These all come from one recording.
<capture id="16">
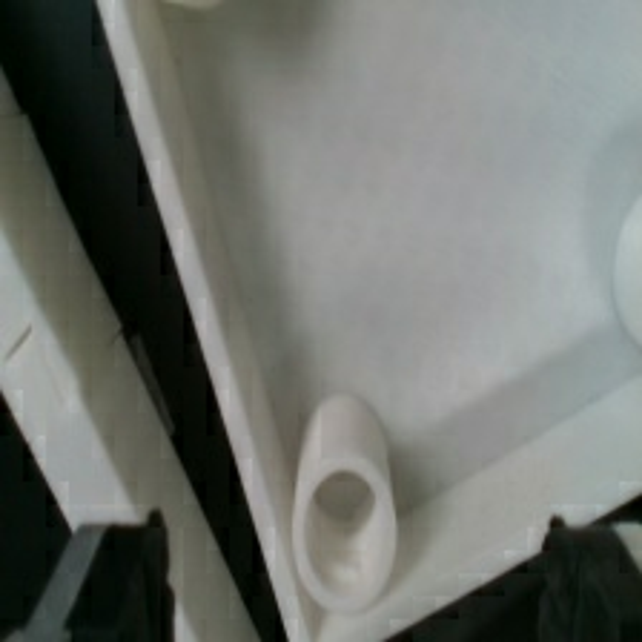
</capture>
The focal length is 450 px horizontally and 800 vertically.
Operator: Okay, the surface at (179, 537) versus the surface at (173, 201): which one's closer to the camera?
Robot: surface at (173, 201)
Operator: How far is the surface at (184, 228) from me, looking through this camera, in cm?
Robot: 12.6
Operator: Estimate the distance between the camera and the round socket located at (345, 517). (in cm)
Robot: 17.1
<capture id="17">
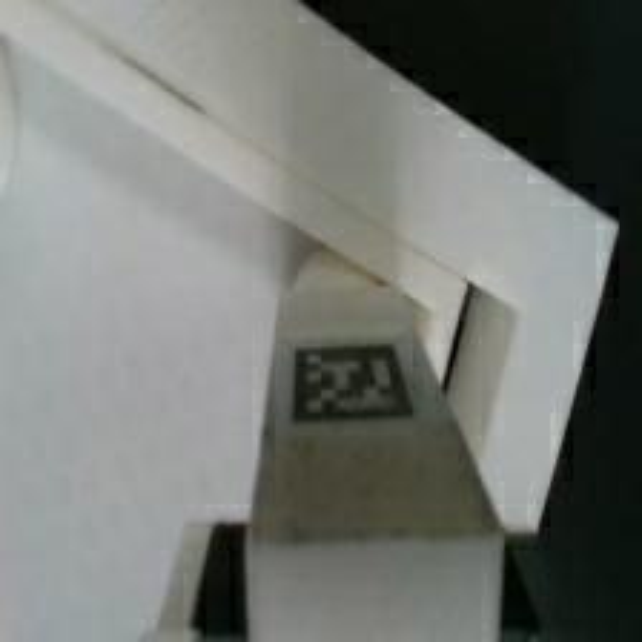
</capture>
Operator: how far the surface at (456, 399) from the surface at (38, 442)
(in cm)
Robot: 13.2
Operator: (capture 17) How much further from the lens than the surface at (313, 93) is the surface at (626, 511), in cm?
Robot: 5.0
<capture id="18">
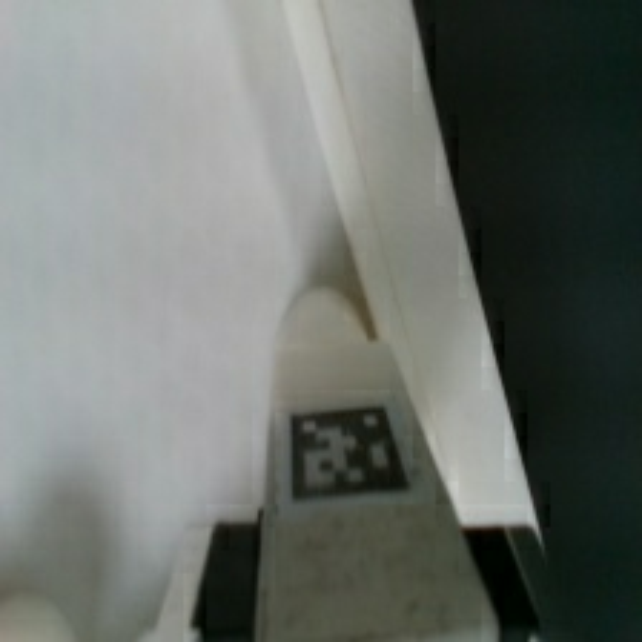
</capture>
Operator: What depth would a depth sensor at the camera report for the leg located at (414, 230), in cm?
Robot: 12.0
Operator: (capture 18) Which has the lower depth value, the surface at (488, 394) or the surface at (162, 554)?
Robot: surface at (488, 394)
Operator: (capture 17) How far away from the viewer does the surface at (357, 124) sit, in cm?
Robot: 10.9
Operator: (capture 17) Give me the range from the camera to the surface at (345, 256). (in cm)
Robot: 11.6
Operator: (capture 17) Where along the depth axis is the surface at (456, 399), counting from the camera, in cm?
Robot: 13.6
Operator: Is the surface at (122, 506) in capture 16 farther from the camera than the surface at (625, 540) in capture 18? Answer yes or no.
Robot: no
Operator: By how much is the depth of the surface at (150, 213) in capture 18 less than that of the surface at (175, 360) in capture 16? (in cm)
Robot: 2.5
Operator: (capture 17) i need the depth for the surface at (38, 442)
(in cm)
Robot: 14.6
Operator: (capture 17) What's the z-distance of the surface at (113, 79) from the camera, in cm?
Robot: 10.6
